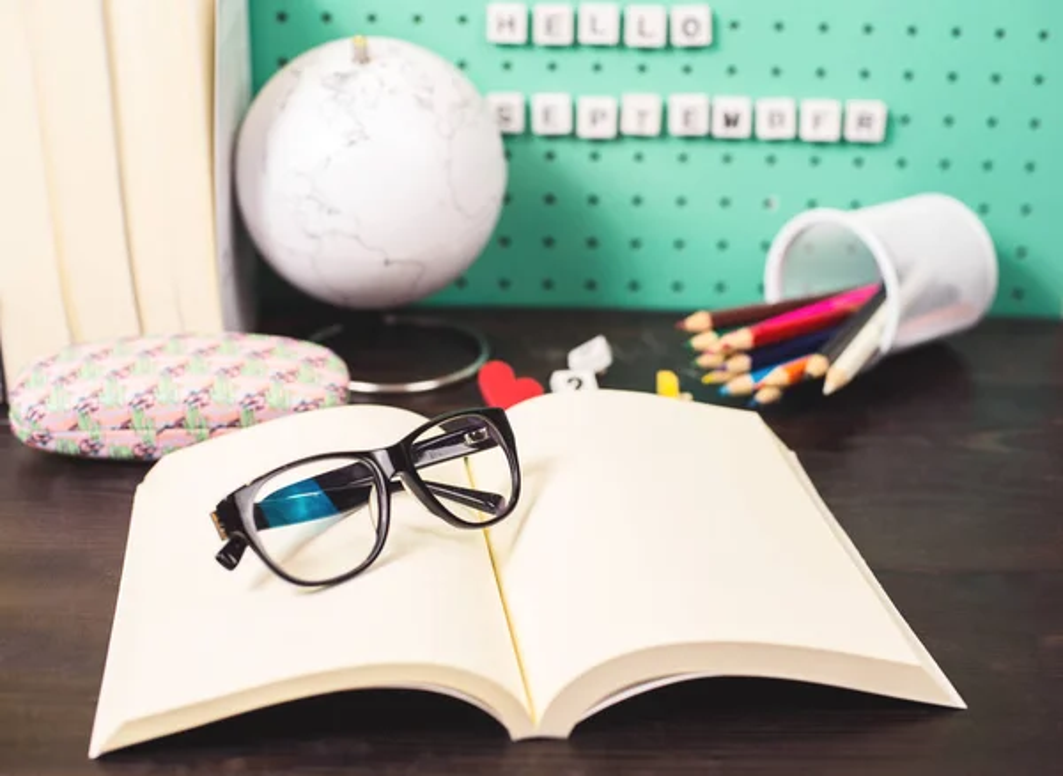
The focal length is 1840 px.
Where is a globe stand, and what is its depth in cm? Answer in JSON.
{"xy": [404, 353], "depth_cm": 95.5}
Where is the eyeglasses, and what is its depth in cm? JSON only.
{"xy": [360, 489], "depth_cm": 71.3}
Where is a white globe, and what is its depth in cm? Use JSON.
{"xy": [371, 172], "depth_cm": 84.9}
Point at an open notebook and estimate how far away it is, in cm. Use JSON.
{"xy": [523, 589], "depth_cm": 68.4}
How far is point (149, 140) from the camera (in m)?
0.873
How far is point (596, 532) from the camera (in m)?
0.699
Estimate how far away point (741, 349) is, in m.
0.892
